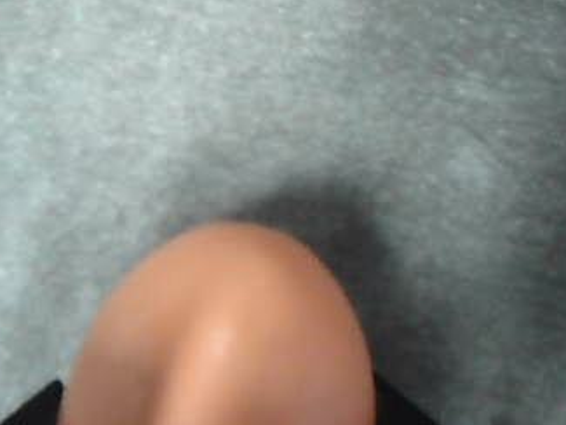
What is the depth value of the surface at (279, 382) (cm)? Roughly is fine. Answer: 9 cm
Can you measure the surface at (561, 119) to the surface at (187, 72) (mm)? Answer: 62 mm
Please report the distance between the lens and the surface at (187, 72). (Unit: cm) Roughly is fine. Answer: 14 cm
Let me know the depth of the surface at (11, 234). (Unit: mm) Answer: 135 mm
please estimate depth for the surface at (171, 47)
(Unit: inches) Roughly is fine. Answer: 5 in
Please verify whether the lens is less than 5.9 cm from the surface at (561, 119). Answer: No
